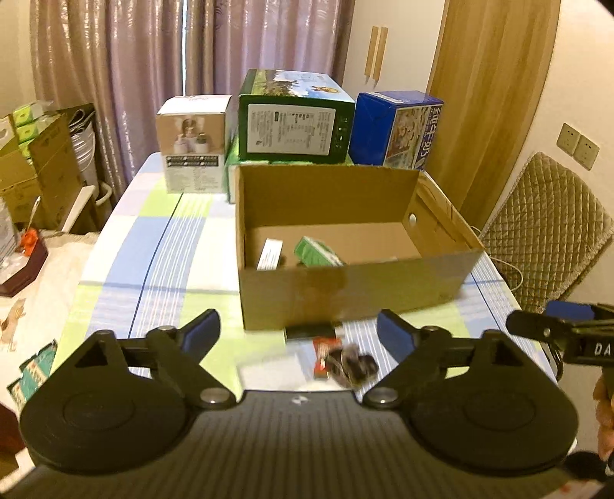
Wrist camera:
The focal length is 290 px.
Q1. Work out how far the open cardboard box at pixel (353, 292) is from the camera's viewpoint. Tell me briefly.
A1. 34 cm or so.

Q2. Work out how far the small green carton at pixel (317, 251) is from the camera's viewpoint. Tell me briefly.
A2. 41 cm or so.

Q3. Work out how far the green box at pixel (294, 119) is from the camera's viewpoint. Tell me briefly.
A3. 46 cm or so.

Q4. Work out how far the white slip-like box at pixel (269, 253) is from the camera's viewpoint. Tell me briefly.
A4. 42 cm or so.

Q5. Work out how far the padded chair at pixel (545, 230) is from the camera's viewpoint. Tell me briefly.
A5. 67 cm or so.

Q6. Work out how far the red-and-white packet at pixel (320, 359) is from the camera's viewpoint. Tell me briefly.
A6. 33 cm or so.

